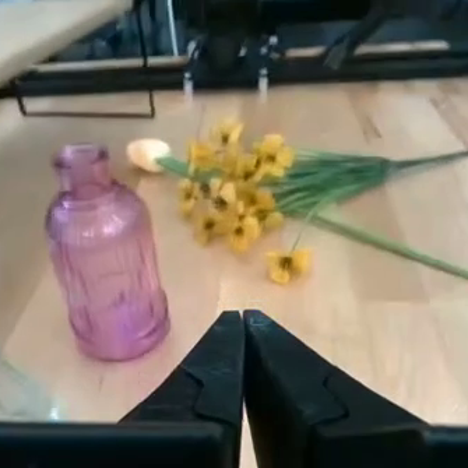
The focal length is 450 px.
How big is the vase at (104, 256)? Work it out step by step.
Real size ≈ 13.1 cm
Opposite edges: (81, 144), (125, 359)
Size in the image = √((125 − 81)² + (359 − 144)²) = 219 px
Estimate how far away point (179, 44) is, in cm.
97.6
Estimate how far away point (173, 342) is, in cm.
29.3
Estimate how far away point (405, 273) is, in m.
0.324
